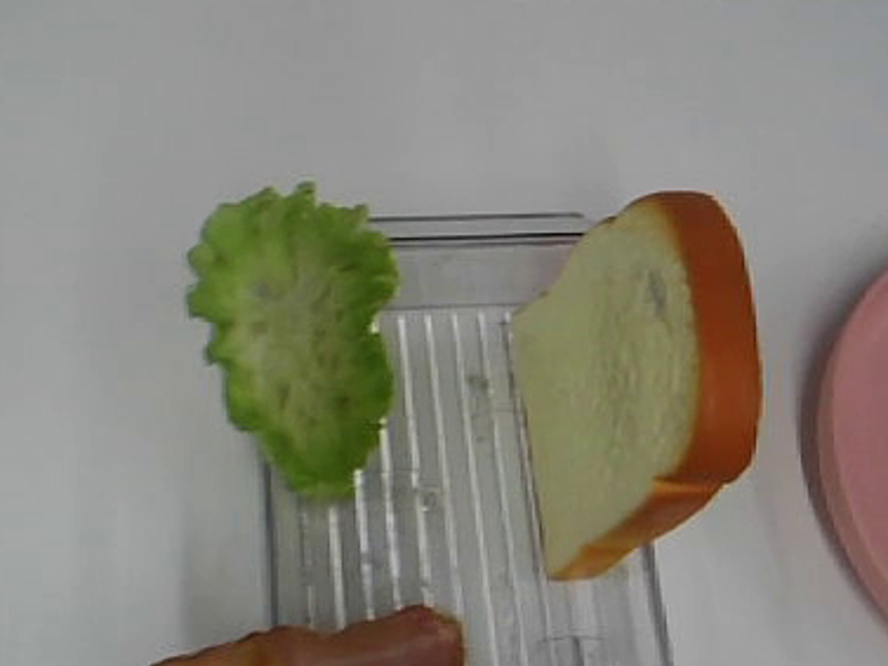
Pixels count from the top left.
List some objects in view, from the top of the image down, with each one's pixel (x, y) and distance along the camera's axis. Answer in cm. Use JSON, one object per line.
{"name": "green lettuce leaf", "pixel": [293, 288], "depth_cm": 41.2}
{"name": "bread slice", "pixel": [637, 373], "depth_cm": 36.0}

